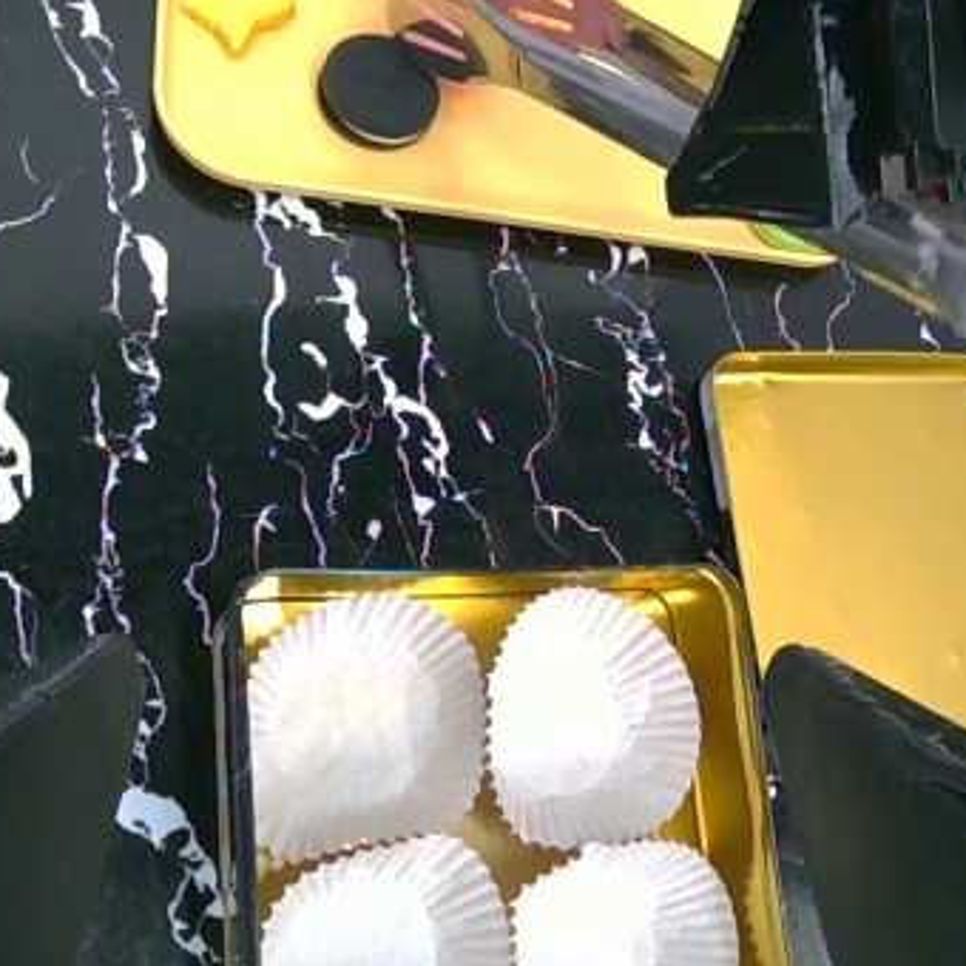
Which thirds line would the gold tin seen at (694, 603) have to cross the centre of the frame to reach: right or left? Left
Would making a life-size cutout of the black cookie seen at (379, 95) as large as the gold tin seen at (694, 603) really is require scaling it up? Yes
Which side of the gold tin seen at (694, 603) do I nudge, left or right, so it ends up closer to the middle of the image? Right
